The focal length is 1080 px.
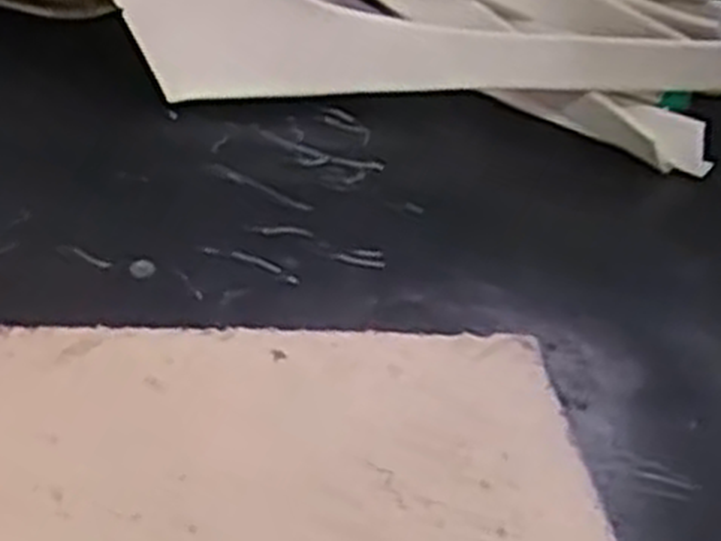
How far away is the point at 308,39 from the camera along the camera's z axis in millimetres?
417

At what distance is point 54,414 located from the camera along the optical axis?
249 mm

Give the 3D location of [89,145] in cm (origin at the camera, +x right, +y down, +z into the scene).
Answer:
(-10.1, -4.7, 39.8)

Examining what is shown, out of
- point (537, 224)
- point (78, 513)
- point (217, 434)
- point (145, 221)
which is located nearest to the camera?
point (78, 513)

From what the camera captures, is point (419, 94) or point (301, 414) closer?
point (301, 414)

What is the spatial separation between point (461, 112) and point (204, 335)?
0.197m

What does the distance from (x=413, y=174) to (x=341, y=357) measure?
137 millimetres

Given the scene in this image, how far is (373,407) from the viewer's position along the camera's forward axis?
274mm

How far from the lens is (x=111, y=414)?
0.255 m

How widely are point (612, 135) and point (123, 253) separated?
205mm

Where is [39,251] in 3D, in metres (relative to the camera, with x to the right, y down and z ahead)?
(-0.102, -0.006, 0.336)

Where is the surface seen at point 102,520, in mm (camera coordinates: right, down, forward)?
(-56, 55, 230)

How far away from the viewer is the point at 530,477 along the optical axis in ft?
0.873

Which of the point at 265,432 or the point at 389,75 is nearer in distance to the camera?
the point at 265,432

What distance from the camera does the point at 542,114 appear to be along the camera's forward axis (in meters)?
0.450

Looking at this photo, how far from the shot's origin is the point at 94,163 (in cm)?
38.8

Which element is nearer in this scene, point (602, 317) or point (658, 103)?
point (602, 317)

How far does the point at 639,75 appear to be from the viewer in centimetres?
42.8

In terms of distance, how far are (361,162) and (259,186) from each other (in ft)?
0.143

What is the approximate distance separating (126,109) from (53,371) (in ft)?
0.570

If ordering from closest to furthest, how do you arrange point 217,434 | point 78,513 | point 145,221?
point 78,513 < point 217,434 < point 145,221

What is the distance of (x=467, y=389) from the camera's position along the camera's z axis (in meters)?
0.285

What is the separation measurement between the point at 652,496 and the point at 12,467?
0.170m
